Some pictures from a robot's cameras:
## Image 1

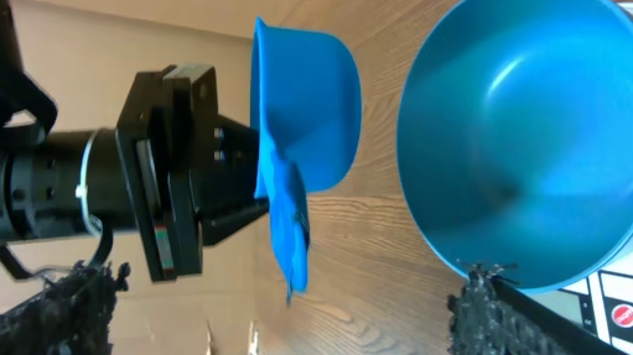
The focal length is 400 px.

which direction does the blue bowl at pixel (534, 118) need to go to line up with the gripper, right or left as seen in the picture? left
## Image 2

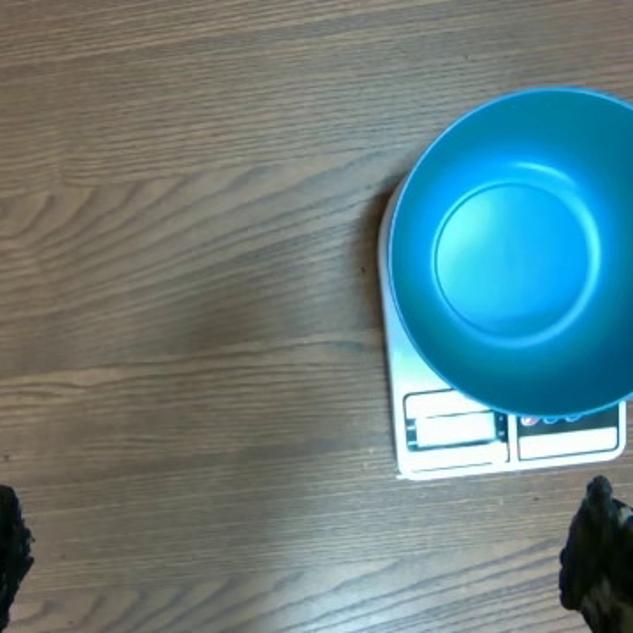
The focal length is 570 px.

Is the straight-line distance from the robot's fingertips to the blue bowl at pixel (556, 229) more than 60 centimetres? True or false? false
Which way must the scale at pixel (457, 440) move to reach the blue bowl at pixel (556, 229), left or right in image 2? right
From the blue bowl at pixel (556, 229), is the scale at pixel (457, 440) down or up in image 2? down
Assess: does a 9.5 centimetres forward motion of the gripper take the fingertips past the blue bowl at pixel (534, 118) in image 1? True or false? false
